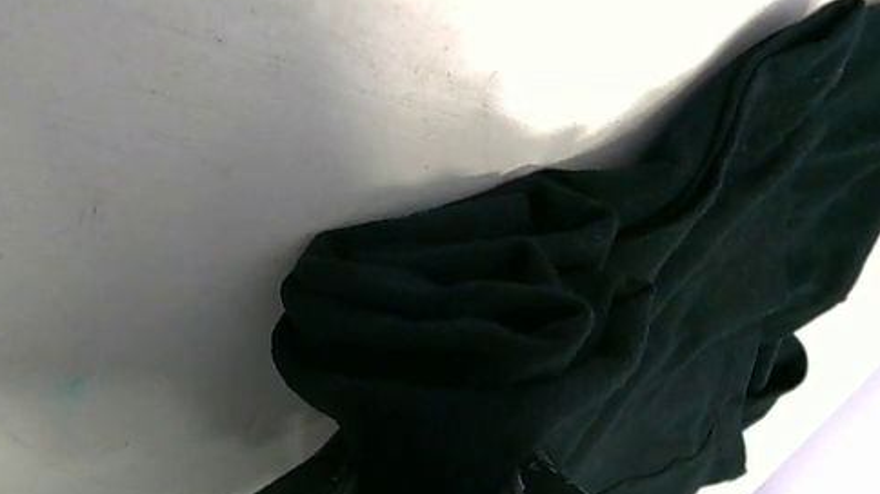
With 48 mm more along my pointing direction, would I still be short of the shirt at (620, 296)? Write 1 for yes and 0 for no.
0
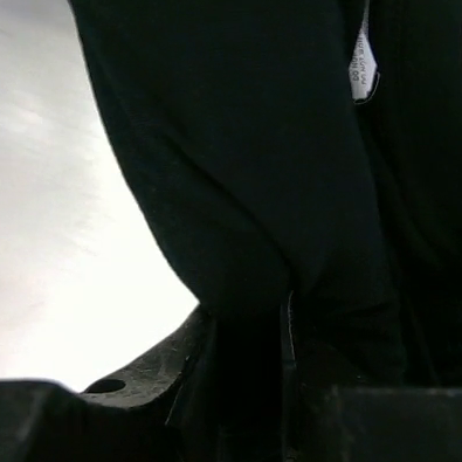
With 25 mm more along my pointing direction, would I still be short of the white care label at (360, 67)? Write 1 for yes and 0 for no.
1
